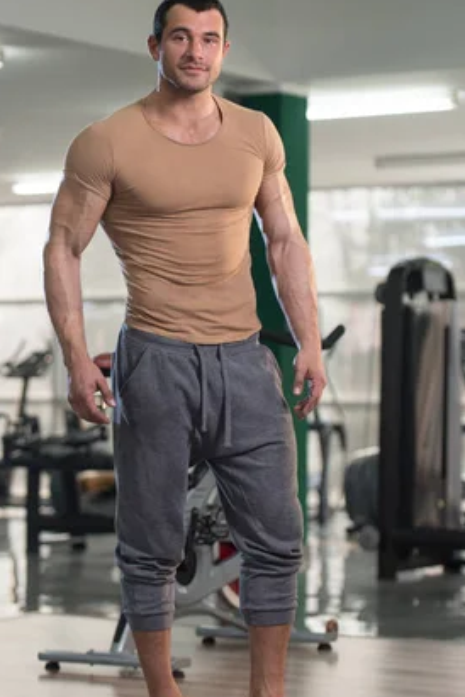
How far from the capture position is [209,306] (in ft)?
11.2

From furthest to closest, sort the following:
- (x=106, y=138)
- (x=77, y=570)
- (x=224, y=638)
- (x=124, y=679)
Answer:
(x=77, y=570), (x=224, y=638), (x=124, y=679), (x=106, y=138)

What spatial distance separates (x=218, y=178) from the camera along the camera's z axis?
11.1ft

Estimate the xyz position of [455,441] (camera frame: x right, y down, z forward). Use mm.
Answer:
(1098, 459, 8430)

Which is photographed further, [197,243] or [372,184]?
[372,184]

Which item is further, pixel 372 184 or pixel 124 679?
pixel 372 184

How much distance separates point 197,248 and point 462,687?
1.58m

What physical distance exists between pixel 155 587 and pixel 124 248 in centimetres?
69

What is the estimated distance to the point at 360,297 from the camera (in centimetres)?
1458

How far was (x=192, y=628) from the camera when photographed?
18.7ft

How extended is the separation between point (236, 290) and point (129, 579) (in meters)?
0.62

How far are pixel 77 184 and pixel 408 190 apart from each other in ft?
37.4

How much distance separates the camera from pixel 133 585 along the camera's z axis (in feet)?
11.3

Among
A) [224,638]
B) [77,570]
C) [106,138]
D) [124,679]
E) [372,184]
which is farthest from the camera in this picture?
[372,184]

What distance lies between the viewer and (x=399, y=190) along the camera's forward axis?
14.6 m

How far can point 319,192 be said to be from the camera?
1503cm

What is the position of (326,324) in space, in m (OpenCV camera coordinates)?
(0.81, -0.20, 14.68)

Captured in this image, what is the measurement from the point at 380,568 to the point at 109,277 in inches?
291

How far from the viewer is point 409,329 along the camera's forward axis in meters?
8.36

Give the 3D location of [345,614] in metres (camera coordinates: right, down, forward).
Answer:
(0.44, 1.04, 6.71)

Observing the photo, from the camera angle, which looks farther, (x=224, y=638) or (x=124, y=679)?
(x=224, y=638)

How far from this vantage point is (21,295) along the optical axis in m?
15.6

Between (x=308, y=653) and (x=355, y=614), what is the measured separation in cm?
173
